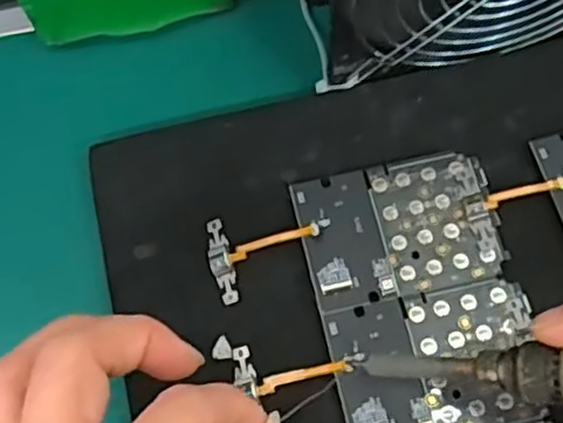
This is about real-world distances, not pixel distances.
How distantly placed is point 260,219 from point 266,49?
93mm

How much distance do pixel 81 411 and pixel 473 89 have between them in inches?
8.67

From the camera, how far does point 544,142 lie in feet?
1.01

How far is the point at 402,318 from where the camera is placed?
0.930 ft

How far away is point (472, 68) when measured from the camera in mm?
327

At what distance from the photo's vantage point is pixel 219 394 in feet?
0.68

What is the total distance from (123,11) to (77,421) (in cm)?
19.6

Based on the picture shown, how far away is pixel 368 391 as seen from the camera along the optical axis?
0.27 m

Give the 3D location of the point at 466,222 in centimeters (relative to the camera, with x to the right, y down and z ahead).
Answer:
(7.6, 0.4, 29.3)

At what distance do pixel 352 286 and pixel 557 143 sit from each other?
108mm

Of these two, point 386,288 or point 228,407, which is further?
point 386,288

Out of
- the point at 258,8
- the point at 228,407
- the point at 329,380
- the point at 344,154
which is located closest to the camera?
the point at 228,407

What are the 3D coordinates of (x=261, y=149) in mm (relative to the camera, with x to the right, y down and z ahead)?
(-9, -27, 309)

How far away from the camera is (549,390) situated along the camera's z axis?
0.721ft

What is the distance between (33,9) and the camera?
12.13 inches

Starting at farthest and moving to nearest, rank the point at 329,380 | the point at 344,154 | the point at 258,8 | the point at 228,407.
1. the point at 258,8
2. the point at 344,154
3. the point at 329,380
4. the point at 228,407

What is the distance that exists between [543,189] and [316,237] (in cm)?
9.8

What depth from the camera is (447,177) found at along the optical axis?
30.1cm

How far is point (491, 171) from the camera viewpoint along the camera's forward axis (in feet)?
1.01

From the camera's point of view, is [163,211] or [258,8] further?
[258,8]

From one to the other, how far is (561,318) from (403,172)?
0.10 m

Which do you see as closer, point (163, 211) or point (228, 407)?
point (228, 407)

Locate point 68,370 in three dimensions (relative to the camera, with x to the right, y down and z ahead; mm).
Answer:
(-56, 42, 191)
